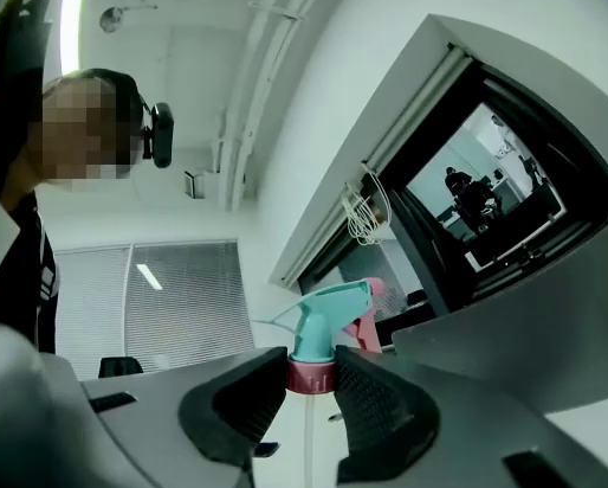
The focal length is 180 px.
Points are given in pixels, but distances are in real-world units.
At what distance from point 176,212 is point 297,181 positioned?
65.14 inches

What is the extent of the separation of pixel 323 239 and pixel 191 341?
1.436 meters

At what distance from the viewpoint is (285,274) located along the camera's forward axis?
1.773 m

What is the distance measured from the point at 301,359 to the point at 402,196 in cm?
98.5

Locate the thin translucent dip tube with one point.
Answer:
(310, 464)

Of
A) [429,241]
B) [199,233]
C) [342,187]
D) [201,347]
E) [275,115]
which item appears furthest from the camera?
[199,233]

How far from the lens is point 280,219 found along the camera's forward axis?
1.458 metres

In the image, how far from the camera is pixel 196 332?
1364 millimetres

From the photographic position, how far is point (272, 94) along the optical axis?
144.9 cm

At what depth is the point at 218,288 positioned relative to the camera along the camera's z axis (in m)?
1.648

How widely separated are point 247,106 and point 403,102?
1.258 meters

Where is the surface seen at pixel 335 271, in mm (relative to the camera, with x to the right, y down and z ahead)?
(305, 270, 1708)

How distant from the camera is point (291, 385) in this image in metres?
0.084

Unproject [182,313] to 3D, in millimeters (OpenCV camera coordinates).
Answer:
(-1125, 616, 1405)

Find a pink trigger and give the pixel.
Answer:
[368,332]

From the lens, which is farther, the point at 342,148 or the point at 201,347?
the point at 201,347

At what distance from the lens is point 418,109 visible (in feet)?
1.919

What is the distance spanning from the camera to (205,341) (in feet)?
4.414

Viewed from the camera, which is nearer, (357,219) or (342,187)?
(357,219)
